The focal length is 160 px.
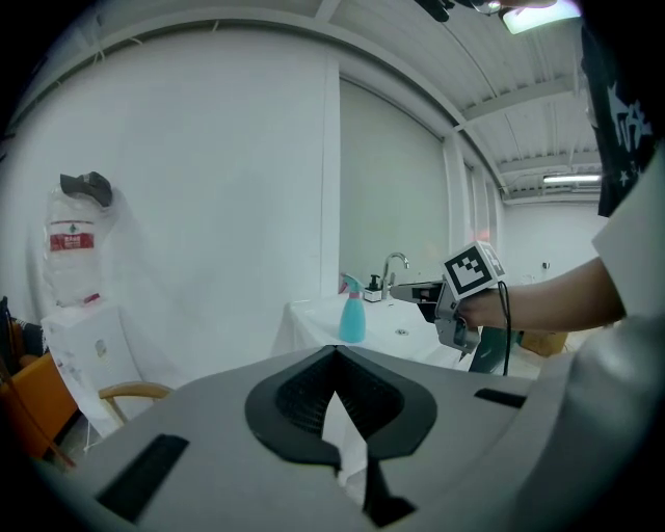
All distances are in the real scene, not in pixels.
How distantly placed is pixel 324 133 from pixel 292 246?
624 mm

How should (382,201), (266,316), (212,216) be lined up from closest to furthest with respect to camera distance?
1. (212,216)
2. (266,316)
3. (382,201)

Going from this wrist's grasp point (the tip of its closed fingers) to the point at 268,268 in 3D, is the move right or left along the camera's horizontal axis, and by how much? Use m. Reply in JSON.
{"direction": "left", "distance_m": 0.277}

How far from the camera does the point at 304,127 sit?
62.8cm

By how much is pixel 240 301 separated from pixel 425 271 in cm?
145.2

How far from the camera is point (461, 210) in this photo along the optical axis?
1448 millimetres

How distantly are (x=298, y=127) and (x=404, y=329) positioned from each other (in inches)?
40.16

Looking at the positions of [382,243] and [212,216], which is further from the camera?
[382,243]

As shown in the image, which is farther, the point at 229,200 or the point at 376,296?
the point at 376,296

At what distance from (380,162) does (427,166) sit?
0.735m

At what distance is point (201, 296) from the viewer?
0.508 metres

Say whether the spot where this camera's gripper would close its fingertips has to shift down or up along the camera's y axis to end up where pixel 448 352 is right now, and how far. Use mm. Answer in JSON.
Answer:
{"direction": "down", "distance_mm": 275}

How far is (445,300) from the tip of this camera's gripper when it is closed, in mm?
180

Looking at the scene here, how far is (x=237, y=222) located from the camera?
554 mm

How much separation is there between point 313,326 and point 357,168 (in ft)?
3.176

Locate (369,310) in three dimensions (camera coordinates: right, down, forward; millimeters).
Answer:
(170, 211, 712)

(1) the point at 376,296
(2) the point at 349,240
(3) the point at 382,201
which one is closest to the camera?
(1) the point at 376,296

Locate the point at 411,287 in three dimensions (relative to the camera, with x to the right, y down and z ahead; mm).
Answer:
(136, 38, 253)

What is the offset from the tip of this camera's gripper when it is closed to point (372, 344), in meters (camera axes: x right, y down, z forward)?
(0.106, 0.177, 0.310)

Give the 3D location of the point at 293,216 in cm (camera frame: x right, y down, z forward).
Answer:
(-17.2, -21.2, 65.2)

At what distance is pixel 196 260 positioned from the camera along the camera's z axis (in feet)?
1.623

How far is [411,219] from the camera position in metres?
1.197

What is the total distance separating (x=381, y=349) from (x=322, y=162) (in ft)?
2.680

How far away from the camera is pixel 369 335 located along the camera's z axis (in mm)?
483

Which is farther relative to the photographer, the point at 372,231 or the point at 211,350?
the point at 372,231

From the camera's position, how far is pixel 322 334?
0.461 metres

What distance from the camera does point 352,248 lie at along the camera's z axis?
37.01 inches
